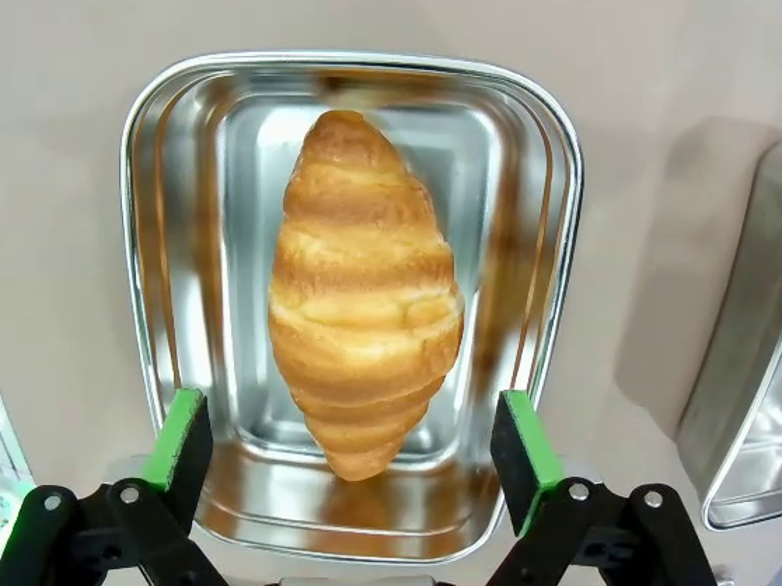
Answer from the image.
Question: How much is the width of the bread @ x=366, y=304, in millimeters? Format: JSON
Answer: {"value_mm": 64}

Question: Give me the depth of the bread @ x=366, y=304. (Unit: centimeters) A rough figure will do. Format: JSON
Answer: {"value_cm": 15}

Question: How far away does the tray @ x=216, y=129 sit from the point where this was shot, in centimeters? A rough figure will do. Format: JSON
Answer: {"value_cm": 17}

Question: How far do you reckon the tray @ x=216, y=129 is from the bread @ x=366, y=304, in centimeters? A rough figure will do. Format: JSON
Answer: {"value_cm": 8}

